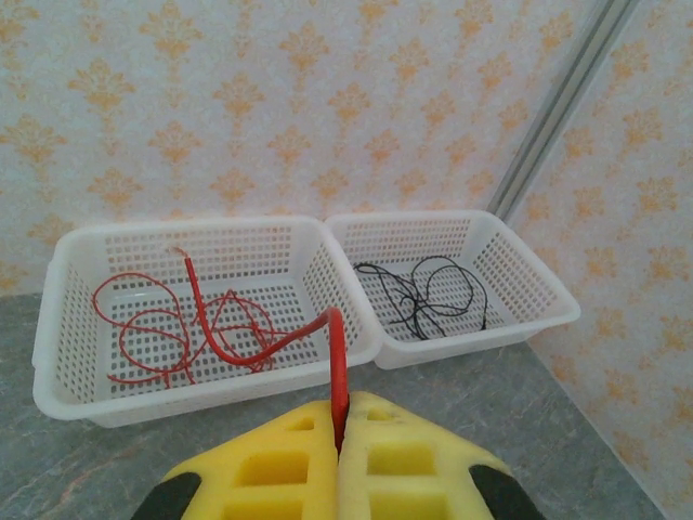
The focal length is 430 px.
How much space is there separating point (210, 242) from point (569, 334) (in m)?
0.594

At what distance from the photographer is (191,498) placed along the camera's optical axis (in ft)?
0.184

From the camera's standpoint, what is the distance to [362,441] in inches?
2.78

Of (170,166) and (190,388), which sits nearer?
(190,388)

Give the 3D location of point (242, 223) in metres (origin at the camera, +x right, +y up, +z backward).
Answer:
(-0.141, 0.053, -0.604)

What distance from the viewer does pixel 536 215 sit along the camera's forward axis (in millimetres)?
744

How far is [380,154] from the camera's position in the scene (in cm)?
63.2

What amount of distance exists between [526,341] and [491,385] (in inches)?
7.65

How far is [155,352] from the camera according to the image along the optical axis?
20.97 inches

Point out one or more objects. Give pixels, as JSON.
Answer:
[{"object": "red cable", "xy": [338, 359]}, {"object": "black cables", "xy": [428, 294]}, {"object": "red cables", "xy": [164, 326]}]

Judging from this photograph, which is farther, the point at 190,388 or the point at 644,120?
the point at 644,120

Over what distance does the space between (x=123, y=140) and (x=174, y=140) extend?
0.055 metres

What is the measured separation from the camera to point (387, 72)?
54.5 centimetres

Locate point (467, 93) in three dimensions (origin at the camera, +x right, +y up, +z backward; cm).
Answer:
(18.2, 24.2, -61.2)

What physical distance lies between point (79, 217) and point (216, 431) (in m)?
0.311

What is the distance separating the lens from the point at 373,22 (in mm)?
495

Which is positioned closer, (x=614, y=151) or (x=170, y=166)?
(x=170, y=166)

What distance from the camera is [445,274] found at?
2.560 feet
